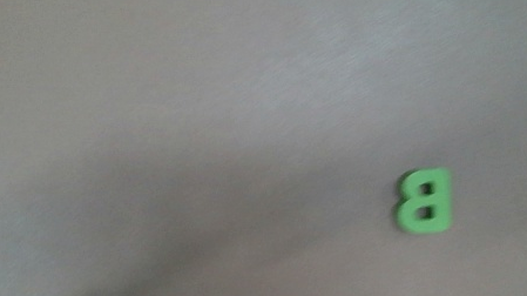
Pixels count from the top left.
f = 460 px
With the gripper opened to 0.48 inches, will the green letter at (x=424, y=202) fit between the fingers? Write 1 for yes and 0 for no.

0

